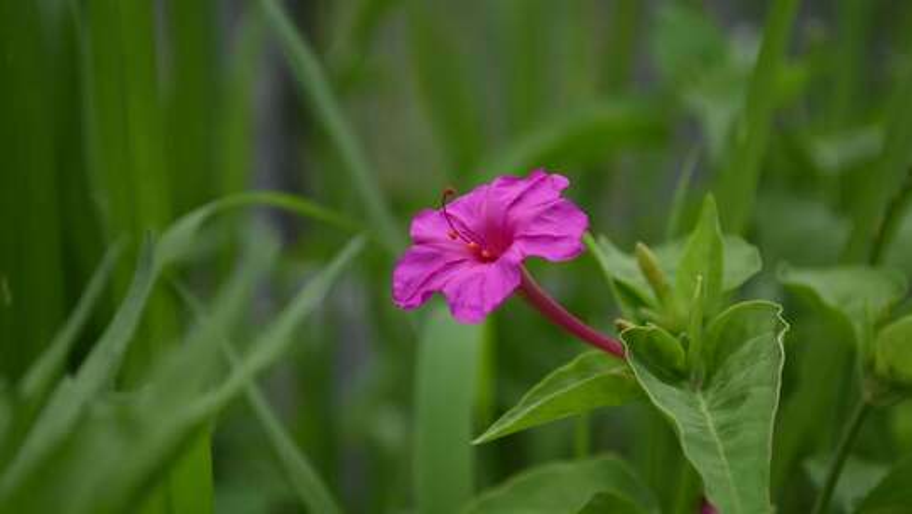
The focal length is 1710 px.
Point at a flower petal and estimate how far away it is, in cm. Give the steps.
Pixel: (424, 273)
Edges: (394, 295), (465, 252)
Span in the image = √((465 - 394)² + (295 - 252)²) = 83 px
Actual span ≈ 1.1 cm
Distance from the camera = focal length × actual span / span in the image = 1710 × 1.1 / 83 = 22.7 cm
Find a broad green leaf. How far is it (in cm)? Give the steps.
Pixel: (568, 394)
Edges: (473, 442), (629, 369)
Span in the image = √((629 - 473)² + (442 - 369)²) = 172 px
Actual span ≈ 2.3 cm
Distance from the camera = focal length × actual span / span in the image = 1710 × 2.3 / 172 = 22.9 cm
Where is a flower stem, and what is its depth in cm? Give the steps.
Pixel: (564, 317)
Edges: (521, 283), (622, 357)
Span in the image = √((622 - 521)² + (357 - 283)²) = 125 px
Actual span ≈ 1.7 cm
Distance from the camera = focal length × actual span / span in the image = 1710 × 1.7 / 125 = 23.3 cm
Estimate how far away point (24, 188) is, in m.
0.27
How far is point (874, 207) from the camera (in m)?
0.28
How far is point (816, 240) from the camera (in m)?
0.35
